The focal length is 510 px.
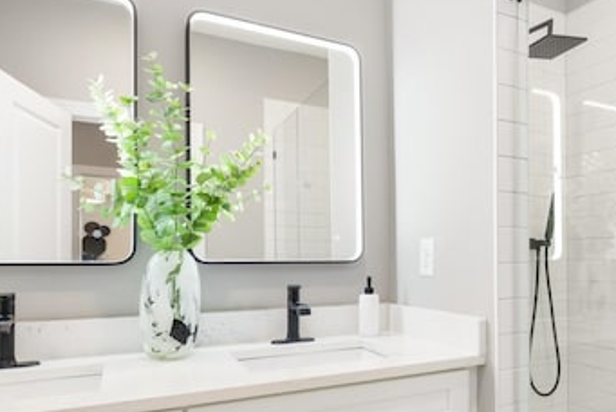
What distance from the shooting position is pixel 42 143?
1.66m

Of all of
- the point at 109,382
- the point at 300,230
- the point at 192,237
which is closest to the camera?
the point at 109,382

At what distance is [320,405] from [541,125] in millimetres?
1022

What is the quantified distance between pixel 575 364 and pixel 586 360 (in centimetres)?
3

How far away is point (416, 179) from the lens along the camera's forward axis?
72.0 inches

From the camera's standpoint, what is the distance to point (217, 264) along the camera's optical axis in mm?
1788

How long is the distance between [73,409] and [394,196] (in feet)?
4.26

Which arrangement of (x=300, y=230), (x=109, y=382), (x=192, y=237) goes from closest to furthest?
(x=109, y=382)
(x=192, y=237)
(x=300, y=230)

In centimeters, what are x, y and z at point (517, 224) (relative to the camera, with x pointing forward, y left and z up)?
(143, -63, -6)

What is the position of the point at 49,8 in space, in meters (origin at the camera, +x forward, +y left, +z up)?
(1.70, 0.73, 0.57)

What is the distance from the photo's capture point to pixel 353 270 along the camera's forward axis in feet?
6.36

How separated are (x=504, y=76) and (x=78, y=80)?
128cm

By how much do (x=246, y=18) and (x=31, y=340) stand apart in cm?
122

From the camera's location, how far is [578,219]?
54.9 inches

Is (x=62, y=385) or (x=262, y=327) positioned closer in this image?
(x=62, y=385)

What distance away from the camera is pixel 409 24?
1929 millimetres

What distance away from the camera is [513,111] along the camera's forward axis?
57.7 inches

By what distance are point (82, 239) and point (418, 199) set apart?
42.5 inches

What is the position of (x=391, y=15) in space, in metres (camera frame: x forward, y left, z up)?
(2.07, -0.35, 0.76)

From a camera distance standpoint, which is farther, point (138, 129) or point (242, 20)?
point (242, 20)

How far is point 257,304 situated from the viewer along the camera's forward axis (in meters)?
1.82

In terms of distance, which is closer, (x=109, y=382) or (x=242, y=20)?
(x=109, y=382)

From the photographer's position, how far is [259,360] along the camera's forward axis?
1.64 metres
